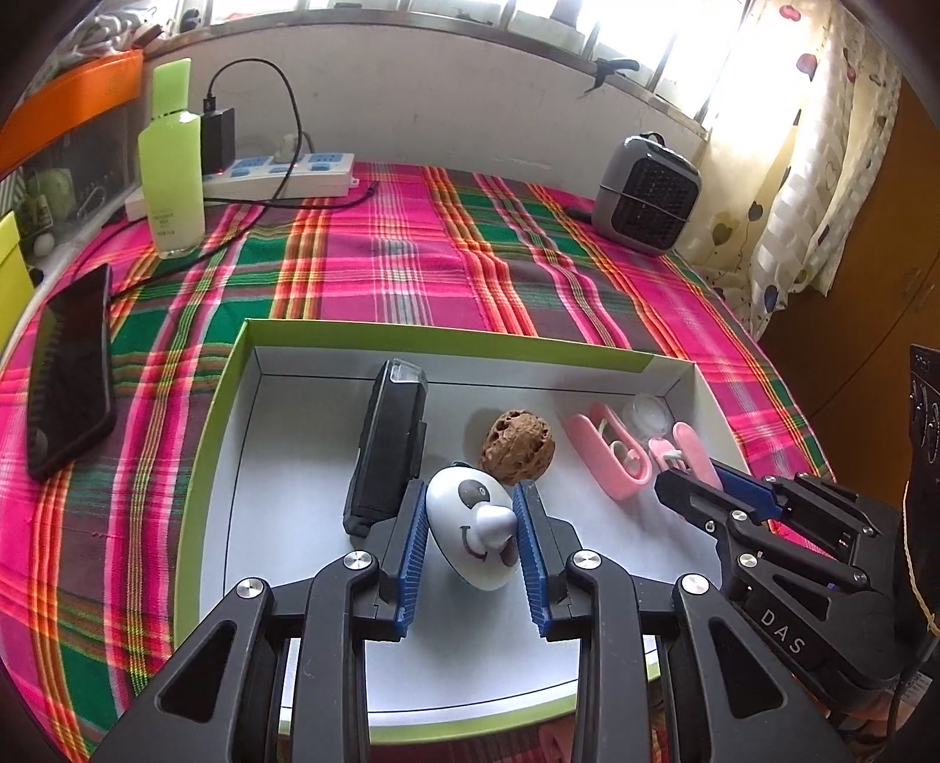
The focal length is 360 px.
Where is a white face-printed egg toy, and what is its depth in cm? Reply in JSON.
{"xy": [471, 517], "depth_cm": 10.3}
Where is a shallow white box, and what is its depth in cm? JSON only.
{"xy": [471, 668], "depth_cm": 10.2}
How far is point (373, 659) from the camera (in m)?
0.096
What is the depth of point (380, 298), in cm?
20.4
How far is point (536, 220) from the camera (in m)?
0.343
